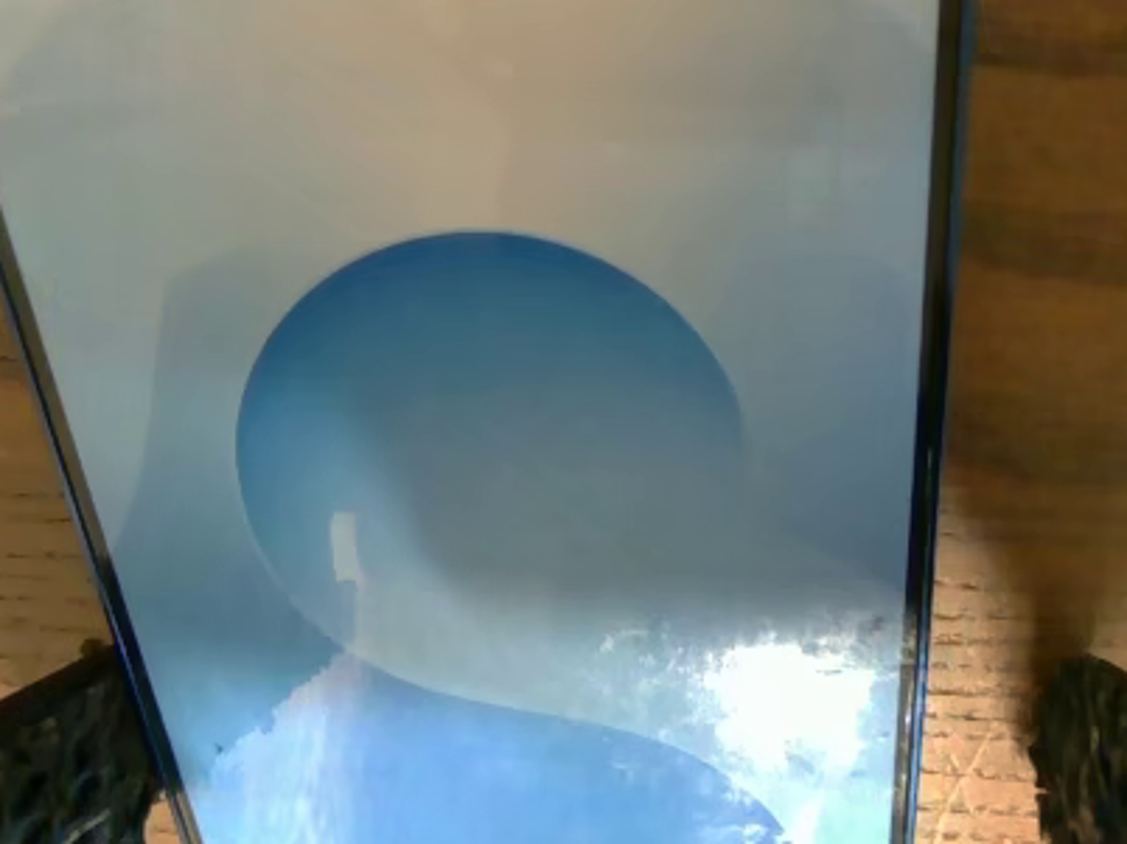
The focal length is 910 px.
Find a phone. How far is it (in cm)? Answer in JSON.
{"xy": [463, 152], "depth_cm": 7.1}
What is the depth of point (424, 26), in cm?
6.8
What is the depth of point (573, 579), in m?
0.085
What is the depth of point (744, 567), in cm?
8.5
